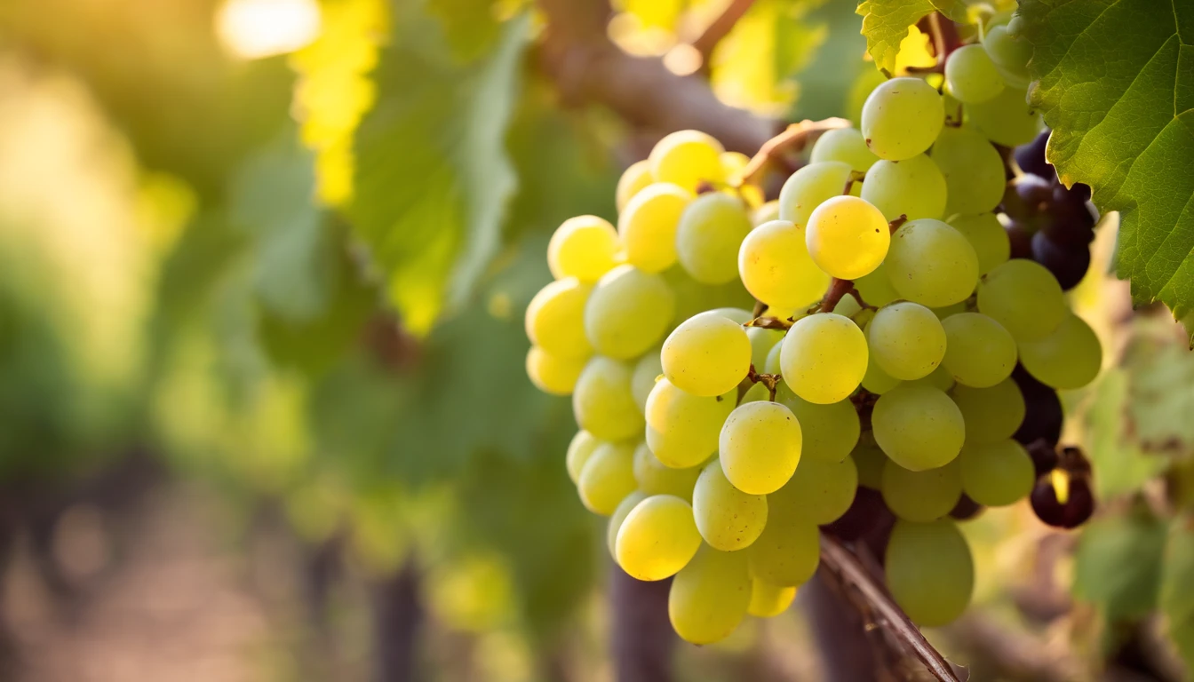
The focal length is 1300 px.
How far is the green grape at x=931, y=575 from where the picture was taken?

Estimated at 268 mm.

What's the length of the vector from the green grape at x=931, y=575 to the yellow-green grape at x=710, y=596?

Somewhere around 47 mm.

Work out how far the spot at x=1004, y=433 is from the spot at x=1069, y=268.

37 mm or so.

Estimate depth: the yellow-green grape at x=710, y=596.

262 mm.

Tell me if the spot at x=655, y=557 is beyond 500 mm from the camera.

no

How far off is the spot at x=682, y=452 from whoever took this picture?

The spot at x=682, y=452 sits about 252 mm away.

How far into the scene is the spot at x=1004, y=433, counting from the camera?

About 264 mm.

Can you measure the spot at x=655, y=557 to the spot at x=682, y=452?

Best guess: 21 mm.

